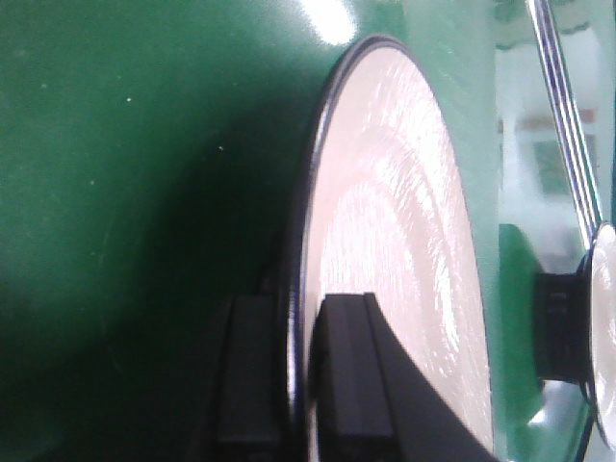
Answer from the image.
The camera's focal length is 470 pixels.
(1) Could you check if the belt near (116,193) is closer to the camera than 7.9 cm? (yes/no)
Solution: No
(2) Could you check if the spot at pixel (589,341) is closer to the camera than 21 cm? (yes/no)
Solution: No
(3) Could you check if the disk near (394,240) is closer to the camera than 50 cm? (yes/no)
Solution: Yes
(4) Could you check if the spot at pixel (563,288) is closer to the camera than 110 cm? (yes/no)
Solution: Yes
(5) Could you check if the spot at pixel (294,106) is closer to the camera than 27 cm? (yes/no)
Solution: Yes
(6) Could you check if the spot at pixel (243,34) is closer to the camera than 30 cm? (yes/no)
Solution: Yes
